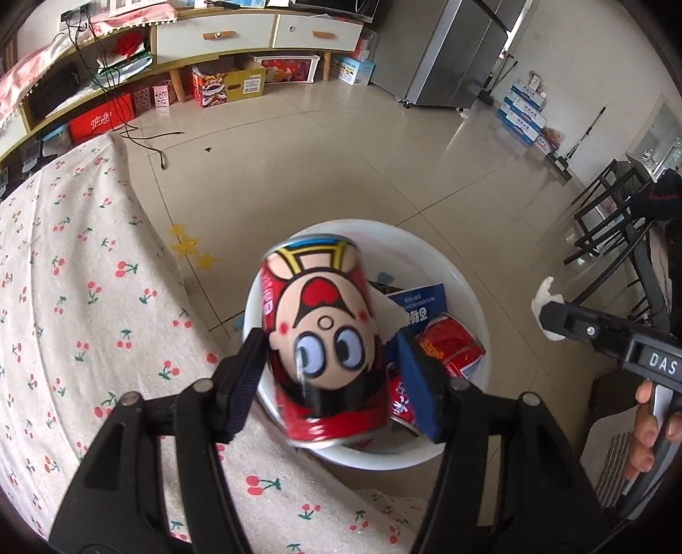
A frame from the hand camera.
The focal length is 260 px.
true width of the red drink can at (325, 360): 4.3 cm
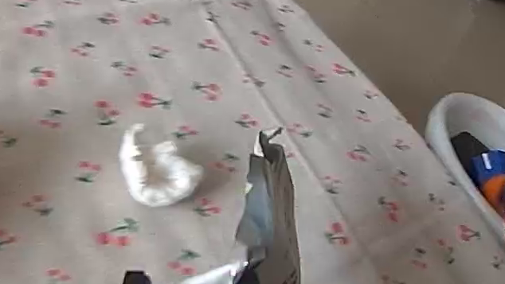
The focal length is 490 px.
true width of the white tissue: 4.1 cm
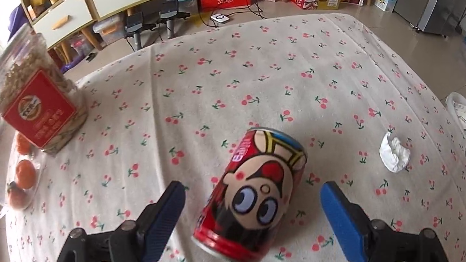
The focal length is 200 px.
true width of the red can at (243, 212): 4.5 cm
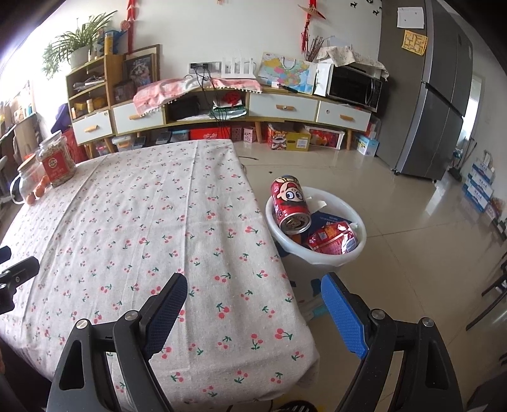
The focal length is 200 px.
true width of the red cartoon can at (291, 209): 4.7 cm
